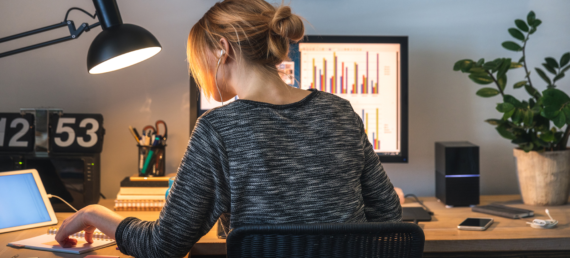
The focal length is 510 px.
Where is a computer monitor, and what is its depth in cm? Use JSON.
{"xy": [355, 83], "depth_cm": 149.7}
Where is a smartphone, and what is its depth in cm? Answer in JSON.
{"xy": [475, 223], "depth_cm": 127.9}
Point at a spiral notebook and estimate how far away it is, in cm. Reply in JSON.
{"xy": [55, 246], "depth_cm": 108.0}
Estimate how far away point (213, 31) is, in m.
0.95
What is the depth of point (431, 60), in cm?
168.3
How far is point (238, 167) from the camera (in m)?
0.85
